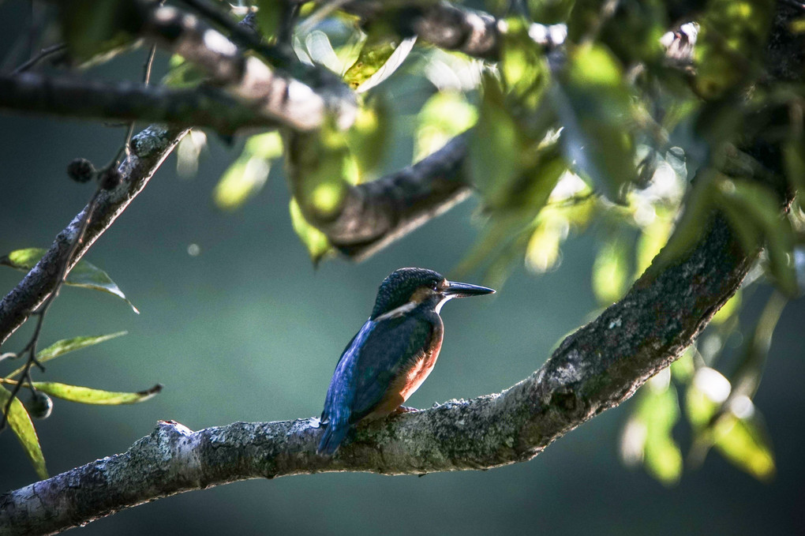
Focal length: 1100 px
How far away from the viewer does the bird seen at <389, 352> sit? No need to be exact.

About 0.63 m

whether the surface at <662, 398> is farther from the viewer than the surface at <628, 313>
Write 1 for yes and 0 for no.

1

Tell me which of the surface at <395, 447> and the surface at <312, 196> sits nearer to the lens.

The surface at <312, 196>

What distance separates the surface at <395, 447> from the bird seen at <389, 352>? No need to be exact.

About 0.13 m

